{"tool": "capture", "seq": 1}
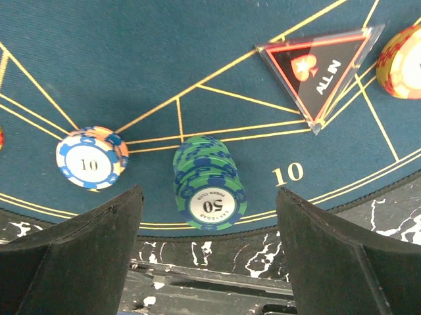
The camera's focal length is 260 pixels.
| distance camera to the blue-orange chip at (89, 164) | 167 mm |
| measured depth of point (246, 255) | 250 mm |
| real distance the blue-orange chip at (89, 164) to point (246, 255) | 167 mm |
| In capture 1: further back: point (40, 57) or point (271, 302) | point (271, 302) |
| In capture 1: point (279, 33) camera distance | 147 mm |
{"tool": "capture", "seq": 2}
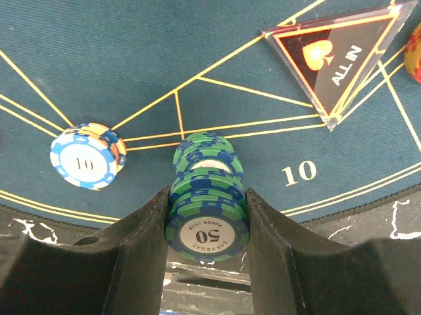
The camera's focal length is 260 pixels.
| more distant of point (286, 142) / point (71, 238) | point (71, 238) |
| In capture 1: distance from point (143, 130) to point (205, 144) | 44 mm |
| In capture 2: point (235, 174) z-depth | 151 mm |
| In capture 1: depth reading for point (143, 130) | 175 mm |
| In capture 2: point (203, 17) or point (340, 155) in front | point (203, 17) |
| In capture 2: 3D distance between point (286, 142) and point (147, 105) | 90 mm |
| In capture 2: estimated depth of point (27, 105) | 156 mm |
